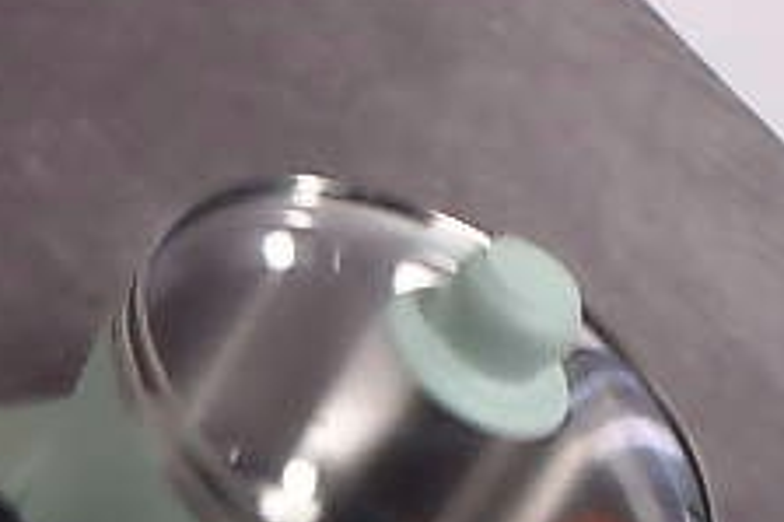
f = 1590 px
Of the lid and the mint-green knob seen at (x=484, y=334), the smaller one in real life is the mint-green knob.
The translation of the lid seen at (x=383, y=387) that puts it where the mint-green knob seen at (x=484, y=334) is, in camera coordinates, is 0.9 inches right, 0.5 inches up and 0.0 inches forward.
